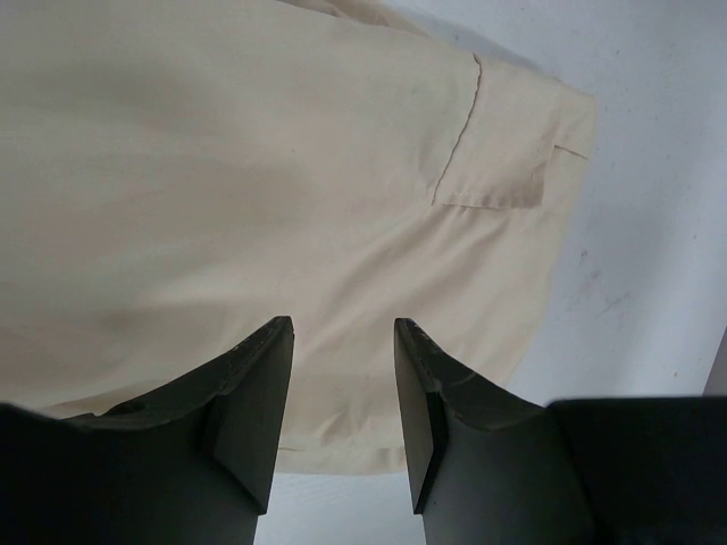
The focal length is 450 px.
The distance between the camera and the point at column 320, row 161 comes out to 207 millimeters.
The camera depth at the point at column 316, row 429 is 249 millimeters.
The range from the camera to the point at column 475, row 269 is 270 millimeters.
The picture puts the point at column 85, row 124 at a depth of 182 millimeters.
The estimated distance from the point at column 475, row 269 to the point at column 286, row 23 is 166 millimeters.
